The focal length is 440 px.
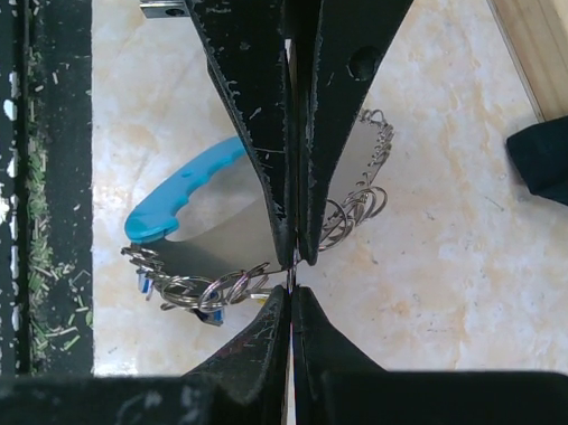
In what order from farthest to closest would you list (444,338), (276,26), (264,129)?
(444,338) → (264,129) → (276,26)

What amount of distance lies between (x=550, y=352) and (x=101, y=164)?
359mm

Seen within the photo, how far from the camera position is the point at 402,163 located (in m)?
0.315

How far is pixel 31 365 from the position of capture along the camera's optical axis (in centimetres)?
28.3

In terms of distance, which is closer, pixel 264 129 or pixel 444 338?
pixel 264 129

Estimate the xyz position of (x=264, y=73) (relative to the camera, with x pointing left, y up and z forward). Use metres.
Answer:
(0.004, 0.031, 0.100)

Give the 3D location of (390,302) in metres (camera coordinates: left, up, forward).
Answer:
(-0.077, -0.065, 0.310)

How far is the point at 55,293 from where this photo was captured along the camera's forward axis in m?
0.288

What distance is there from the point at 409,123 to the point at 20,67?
0.837 ft

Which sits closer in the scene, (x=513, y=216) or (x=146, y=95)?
(x=146, y=95)

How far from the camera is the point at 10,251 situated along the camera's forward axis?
268 mm

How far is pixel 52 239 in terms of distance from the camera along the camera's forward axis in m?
0.288

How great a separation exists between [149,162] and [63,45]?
95 mm

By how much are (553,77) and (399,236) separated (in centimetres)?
15.7

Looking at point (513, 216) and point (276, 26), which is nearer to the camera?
point (276, 26)

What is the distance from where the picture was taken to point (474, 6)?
12.90 inches

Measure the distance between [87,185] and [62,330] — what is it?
9.6 centimetres

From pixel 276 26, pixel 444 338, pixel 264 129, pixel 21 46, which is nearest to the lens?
pixel 276 26

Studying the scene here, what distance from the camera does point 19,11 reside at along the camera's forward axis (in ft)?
0.913

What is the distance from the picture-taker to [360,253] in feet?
1.008

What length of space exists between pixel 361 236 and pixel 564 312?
184mm

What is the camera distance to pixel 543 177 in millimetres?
300

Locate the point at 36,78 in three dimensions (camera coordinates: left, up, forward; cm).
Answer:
(15.7, 8.5, 28.8)
